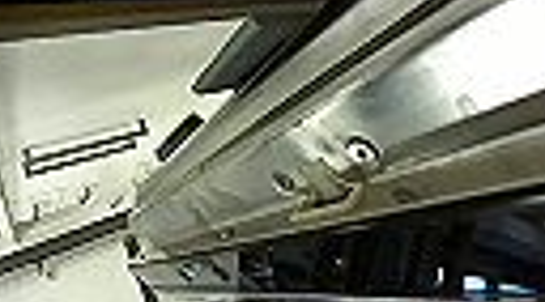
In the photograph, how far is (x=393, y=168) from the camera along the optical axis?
20.1 centimetres

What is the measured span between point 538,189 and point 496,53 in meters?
0.059

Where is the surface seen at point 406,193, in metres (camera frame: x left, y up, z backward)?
(-0.070, -0.022, -0.200)

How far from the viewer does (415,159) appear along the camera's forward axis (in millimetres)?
194

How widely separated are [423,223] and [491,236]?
0.033 m

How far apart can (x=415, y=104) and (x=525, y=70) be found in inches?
1.89

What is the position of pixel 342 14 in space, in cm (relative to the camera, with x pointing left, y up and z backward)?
(-3.7, 7.2, -19.9)

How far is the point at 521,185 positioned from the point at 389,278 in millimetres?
86

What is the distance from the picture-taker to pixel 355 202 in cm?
21.4

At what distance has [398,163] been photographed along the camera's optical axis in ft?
0.653

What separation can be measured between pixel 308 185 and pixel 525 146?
11.6cm

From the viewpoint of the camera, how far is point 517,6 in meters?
0.140

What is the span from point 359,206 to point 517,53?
0.108 meters

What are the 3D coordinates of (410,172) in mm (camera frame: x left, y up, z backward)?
(-72, -11, -197)

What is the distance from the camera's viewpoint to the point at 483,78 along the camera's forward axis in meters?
0.160

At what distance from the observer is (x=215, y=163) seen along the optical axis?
0.978 ft

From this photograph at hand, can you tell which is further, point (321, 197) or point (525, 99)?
point (321, 197)

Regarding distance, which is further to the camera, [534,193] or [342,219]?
[342,219]

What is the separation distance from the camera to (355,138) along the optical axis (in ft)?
0.664

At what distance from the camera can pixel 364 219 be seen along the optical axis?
21.3 cm

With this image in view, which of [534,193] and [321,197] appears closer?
[534,193]
